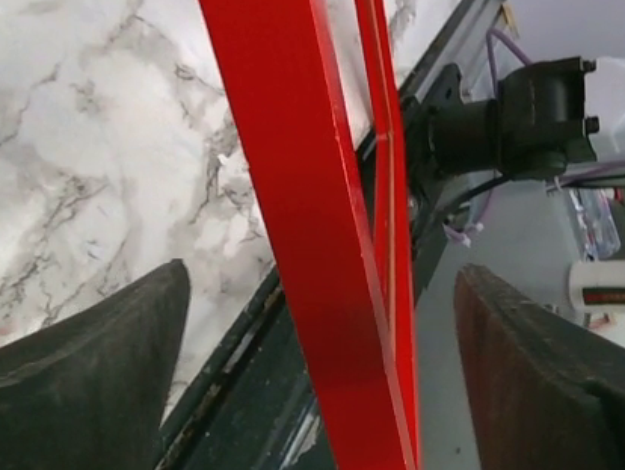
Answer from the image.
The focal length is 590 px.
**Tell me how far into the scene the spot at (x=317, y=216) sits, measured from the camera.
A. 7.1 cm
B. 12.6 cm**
B. 12.6 cm

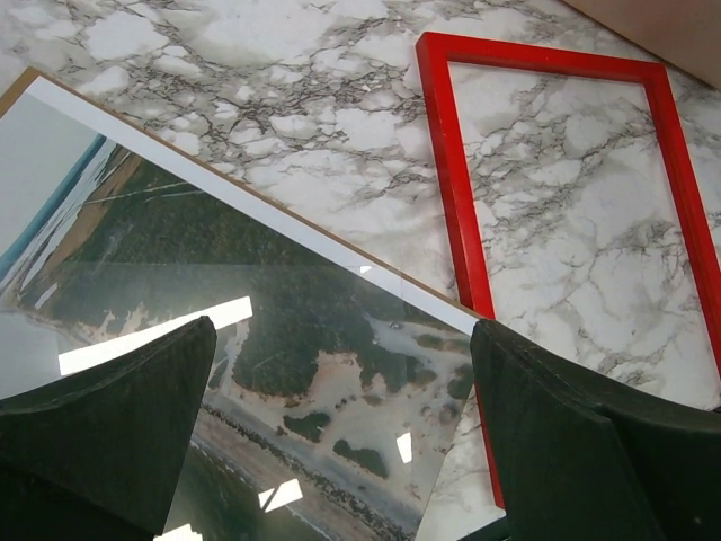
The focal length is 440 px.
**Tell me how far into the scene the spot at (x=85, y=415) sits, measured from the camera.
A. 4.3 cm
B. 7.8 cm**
B. 7.8 cm

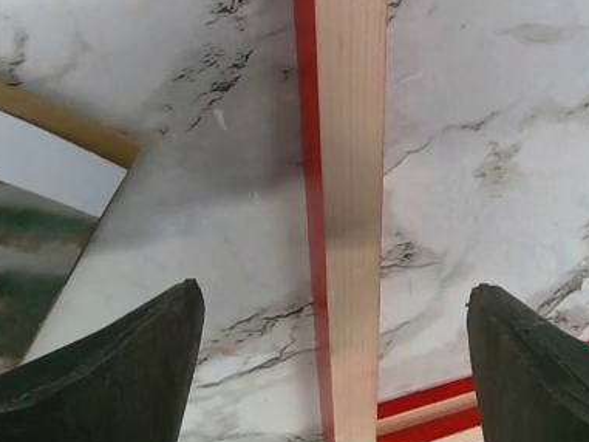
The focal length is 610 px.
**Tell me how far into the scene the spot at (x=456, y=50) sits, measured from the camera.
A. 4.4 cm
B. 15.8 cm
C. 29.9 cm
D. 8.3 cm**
B. 15.8 cm

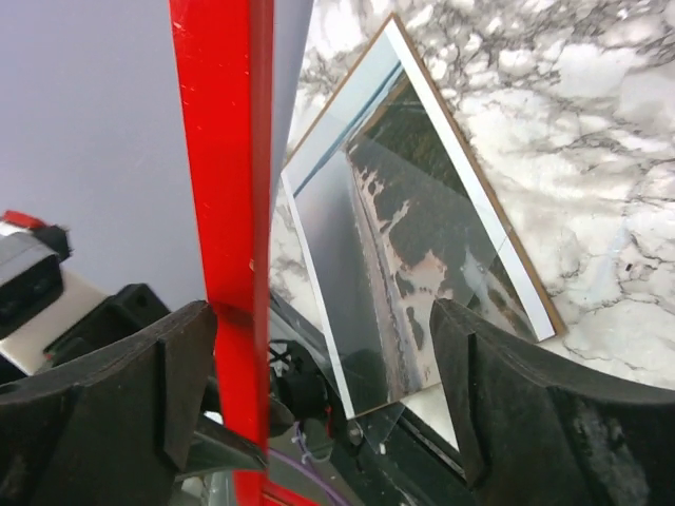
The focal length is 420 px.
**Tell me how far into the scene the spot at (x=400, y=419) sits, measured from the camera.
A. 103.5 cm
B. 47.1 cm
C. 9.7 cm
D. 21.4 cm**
B. 47.1 cm

